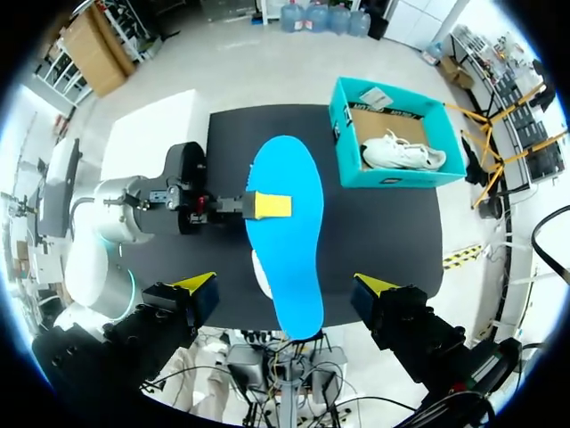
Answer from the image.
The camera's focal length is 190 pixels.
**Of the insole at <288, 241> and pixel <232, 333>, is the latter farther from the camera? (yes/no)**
yes

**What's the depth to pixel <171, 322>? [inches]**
I'd estimate 2.2 inches.

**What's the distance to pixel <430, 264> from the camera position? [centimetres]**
I'd say 49.2 centimetres.

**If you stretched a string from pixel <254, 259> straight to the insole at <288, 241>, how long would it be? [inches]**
That's roughly 12.0 inches.

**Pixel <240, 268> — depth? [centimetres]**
About 50.1 centimetres.

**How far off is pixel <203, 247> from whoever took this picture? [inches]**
It's 20.1 inches away.

